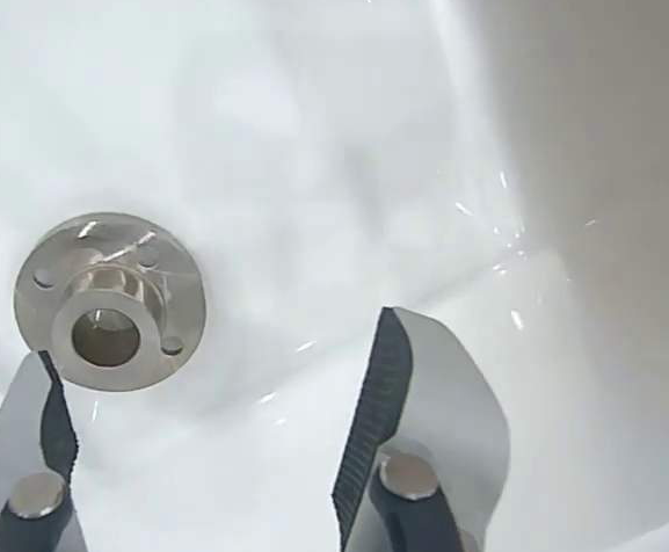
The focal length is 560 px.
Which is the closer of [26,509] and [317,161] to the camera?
[26,509]

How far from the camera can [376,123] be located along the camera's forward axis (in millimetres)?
165

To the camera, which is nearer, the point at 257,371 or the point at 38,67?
the point at 38,67

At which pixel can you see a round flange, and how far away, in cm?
[113, 317], 16.1 cm

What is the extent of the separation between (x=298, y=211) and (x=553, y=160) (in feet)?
0.258

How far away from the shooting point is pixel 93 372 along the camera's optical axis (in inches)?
6.40

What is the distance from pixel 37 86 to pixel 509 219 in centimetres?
14.3

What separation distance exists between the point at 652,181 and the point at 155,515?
0.211 metres

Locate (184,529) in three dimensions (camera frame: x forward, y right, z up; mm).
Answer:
(210, -60, -103)

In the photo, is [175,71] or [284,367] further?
[284,367]

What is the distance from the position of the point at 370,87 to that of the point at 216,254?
6.6cm

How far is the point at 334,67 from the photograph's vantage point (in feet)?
0.518

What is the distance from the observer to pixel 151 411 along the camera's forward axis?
0.608 ft

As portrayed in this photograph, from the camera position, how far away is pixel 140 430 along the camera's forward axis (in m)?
0.187

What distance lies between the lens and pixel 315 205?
17.1 cm

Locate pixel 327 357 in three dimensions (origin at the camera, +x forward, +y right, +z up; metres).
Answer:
(0.193, -0.003, -0.030)

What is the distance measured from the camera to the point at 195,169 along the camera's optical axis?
0.159m

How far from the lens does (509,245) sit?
189 millimetres
